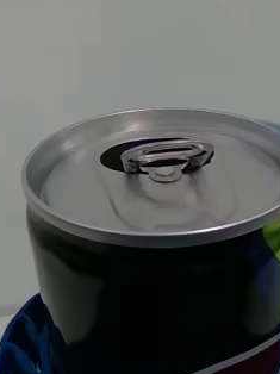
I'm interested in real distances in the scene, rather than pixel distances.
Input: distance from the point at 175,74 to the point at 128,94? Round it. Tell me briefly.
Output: Best guess: 5 centimeters.
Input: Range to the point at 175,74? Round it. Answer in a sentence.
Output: I'd estimate 45 centimeters.
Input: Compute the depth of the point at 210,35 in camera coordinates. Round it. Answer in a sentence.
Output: The depth is 44 centimeters.
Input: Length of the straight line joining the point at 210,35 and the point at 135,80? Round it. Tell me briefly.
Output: Just about 9 centimeters.
